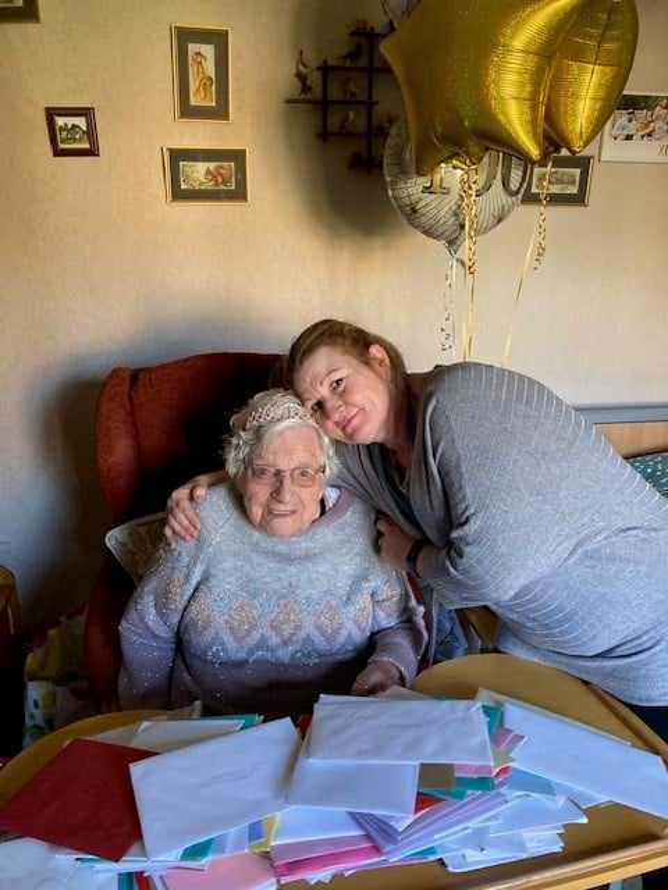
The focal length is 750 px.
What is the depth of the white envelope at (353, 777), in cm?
96.8
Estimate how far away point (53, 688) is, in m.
1.979
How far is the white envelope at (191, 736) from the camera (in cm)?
112.7
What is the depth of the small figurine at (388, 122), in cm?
205.9
